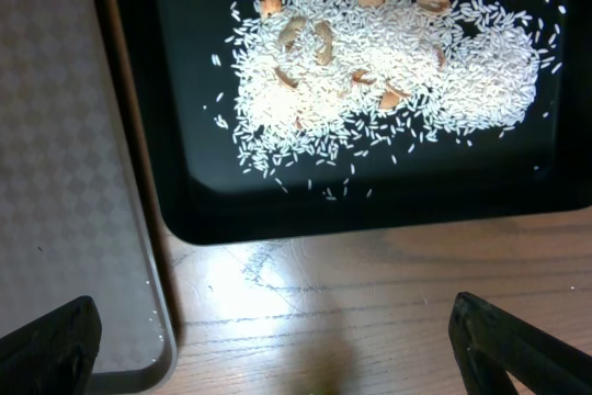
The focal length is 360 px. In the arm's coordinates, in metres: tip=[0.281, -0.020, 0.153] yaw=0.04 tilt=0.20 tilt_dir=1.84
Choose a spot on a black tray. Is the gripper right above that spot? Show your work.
Black tray: at (547, 170)
Going straight down, the gripper lands at: (279, 192)
Error right in the image ≈ 0.182 m
Error up in the image ≈ 0.018 m
Image right, in the arm's axes = (cos(yaw), sin(yaw)) = (cos(0.04), sin(0.04)) = (0.999, 0.040)
Image up, in the arm's axes = (-sin(yaw), cos(yaw)) = (-0.040, 0.999)
Move = error right · image right + error up · image up = 0.182 · (0.999, 0.040) + 0.018 · (-0.040, 0.999) = (0.181, 0.025) m
Goal = tip + move = (0.281, -0.020) + (0.181, 0.025) = (0.462, 0.005) m
Length of the move = √(0.181² + 0.025²) = 0.183 m
Lined up (within 0.02 m)? 0.183 ≥ 0.02, so no
